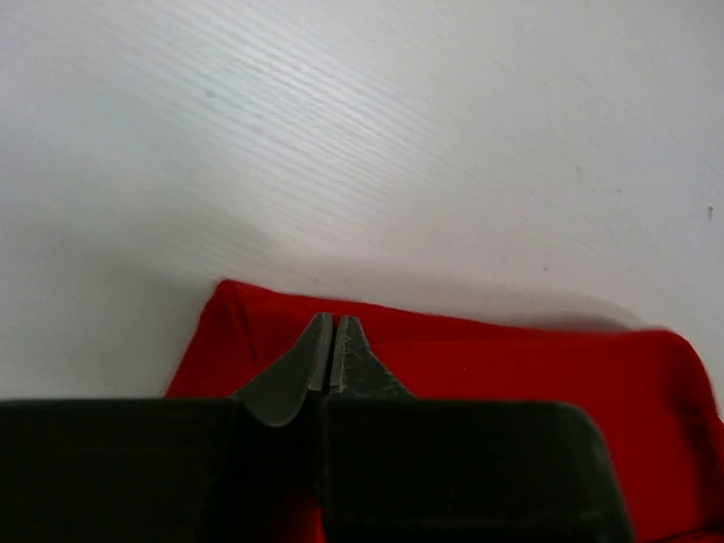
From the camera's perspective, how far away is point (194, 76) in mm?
181

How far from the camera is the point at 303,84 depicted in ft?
0.641

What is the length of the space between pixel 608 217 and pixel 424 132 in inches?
5.39

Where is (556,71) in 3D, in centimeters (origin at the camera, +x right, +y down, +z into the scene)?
(10.8, -10.9, 23.5)

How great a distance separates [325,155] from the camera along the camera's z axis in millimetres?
206

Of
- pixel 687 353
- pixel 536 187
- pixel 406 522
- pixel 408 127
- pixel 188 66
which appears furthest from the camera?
pixel 687 353

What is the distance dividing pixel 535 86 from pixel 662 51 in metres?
0.090

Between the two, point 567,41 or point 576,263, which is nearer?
point 567,41

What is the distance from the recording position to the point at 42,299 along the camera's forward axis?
0.596ft

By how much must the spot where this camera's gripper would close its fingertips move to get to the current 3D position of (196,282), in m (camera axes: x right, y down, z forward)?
(-0.066, -0.014, 0.051)

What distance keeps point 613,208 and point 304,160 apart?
195 millimetres

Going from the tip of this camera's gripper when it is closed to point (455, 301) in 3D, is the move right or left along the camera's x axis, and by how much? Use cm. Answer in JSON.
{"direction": "right", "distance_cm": 6.2}

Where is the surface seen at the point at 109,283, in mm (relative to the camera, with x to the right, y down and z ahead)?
(-104, 3, 188)

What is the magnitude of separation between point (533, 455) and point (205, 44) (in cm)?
19.7

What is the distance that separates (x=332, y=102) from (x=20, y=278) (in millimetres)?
150

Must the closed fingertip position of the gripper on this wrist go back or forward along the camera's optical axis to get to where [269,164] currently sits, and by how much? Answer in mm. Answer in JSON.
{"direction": "forward", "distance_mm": 49}

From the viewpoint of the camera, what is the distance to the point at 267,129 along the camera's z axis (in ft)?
0.639

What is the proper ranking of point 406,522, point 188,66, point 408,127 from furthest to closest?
point 408,127 → point 188,66 → point 406,522

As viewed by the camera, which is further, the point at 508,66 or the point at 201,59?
the point at 508,66

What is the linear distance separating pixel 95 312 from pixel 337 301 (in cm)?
10.9

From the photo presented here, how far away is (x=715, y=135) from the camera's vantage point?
0.931ft

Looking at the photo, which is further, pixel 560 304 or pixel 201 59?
pixel 560 304

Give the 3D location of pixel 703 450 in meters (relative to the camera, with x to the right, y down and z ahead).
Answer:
(0.262, 0.131, 0.329)

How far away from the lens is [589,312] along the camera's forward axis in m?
0.285

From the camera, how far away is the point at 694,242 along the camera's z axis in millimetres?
302

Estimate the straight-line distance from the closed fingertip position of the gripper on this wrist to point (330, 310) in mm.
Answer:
71

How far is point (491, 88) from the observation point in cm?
22.5
